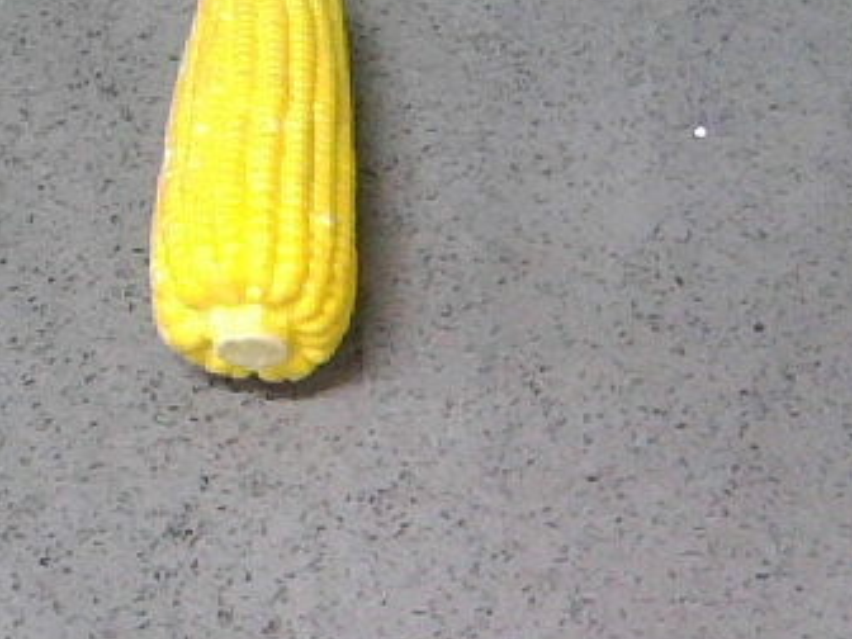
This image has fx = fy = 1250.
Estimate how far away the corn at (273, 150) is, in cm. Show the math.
Real size ≈ 5.0 cm
Edge pixels: (166, 150), (356, 150)
Size in pixels = 356 − 166 = 190 px
Depth = focal length × real size / size in pixels = 1250 × 5.0 / 190 = 32.9 cm
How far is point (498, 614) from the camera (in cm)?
30.0
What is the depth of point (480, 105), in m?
0.400
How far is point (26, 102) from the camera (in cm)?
38.5
